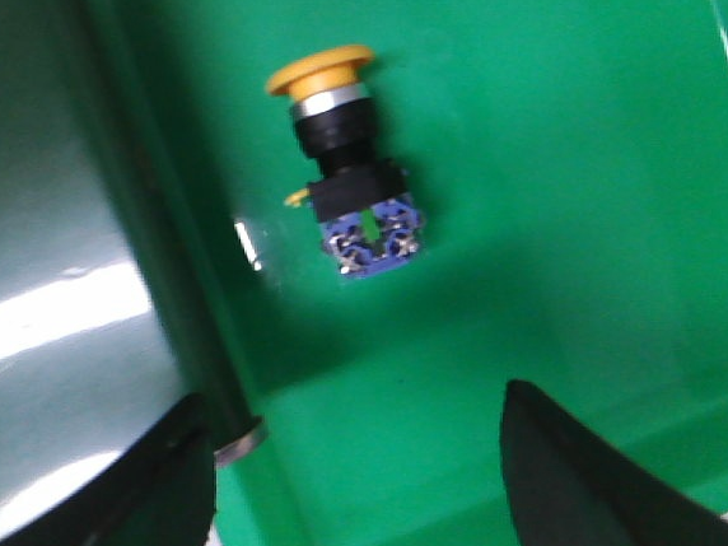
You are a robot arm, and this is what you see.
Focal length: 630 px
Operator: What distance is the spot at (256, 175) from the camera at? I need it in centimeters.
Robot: 23.9 cm
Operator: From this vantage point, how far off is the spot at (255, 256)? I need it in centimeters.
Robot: 24.0 cm
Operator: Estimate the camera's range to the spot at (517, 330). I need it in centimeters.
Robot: 25.0 cm
